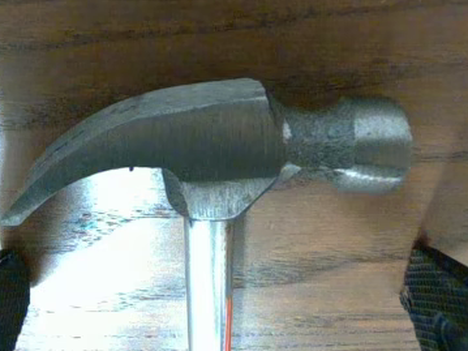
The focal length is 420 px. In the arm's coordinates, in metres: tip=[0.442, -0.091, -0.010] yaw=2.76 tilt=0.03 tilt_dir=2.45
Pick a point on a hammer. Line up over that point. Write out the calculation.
Hammer: pixel (210, 131)
Spot straight below the gripper: (207, 284)
Gap right in the picture ~ 0.000 m
Gap up in the picture ~ 0.044 m
Picture right, in the arm's axes = (cos(yaw), sin(yaw)) = (cos(2.76), sin(2.76)) = (-0.928, 0.372)
Picture up, in the arm's axes = (-sin(yaw), cos(yaw)) = (-0.372, -0.928)
Move = gap right * picture right + gap up * picture up = 0.000 * (-0.928, 0.372) + 0.044 * (-0.372, -0.928) = (-0.016, -0.041) m
Target = tip + move = (0.442, -0.091) + (-0.016, -0.041) = (0.426, -0.132) m
Length of the move = sqrt((-0.016)**2 + (-0.041)**2) = 0.044 m
Lined up to begin with (within 0.02 m)? 0.044 >= 0.02, so no
